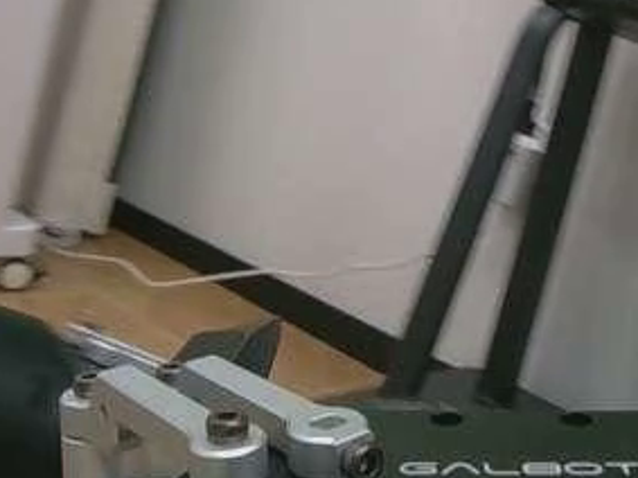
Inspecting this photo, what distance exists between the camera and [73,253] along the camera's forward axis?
1.588 meters

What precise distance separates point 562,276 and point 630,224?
0.121 metres

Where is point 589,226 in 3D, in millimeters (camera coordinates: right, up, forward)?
(361, 15, 1147)

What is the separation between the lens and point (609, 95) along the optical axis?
3.674ft

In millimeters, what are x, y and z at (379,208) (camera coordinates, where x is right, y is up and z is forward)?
(98, 49, 1381)

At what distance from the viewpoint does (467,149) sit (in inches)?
49.93

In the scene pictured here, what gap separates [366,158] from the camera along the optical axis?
139.7cm

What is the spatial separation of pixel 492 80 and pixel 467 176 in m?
0.341

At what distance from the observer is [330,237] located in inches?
57.12

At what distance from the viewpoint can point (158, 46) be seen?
173.5 cm

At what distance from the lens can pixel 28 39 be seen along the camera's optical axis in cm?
123.7

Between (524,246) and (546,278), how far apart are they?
4.9 centimetres

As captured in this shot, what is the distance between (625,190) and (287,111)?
623mm

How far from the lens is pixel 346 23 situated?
142.1 centimetres

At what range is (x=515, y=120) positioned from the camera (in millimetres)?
926

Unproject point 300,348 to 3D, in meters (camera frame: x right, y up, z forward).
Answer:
(-0.022, -0.164, 1.398)

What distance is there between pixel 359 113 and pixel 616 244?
0.478m

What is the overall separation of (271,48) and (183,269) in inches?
16.78
